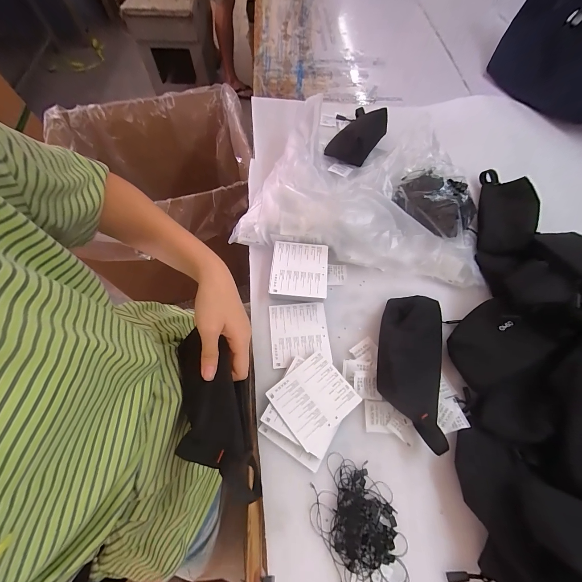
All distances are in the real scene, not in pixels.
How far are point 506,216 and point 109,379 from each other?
24.50 inches

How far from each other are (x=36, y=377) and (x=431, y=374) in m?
0.40

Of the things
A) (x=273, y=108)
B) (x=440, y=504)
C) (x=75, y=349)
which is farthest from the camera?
(x=273, y=108)

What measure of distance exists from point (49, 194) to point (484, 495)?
1.813 feet

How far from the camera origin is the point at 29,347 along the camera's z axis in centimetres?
17.7

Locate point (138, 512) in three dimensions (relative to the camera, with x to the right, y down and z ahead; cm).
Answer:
(-15.8, 23.0, 27.6)

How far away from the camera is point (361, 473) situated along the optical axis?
0.34 m

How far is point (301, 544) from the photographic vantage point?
0.31 meters

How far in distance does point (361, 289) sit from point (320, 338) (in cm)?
11.5

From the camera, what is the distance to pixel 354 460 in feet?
1.14

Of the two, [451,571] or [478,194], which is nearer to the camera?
[451,571]

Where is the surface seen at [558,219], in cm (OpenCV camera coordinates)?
(69.8, -18.8, 69.5)

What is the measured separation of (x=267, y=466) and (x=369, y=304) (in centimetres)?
28.0

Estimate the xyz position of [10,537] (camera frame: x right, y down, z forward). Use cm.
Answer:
(-18.1, 15.9, 17.2)

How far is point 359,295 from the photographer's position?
1.485 ft

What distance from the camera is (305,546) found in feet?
1.02

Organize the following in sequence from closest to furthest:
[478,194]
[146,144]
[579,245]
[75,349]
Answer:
[75,349] < [579,245] < [478,194] < [146,144]

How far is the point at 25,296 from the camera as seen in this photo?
0.597 feet

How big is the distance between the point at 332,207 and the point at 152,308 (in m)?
0.32

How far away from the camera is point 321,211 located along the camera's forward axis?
16.34 inches

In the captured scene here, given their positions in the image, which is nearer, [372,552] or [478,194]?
[372,552]

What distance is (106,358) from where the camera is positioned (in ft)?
0.74
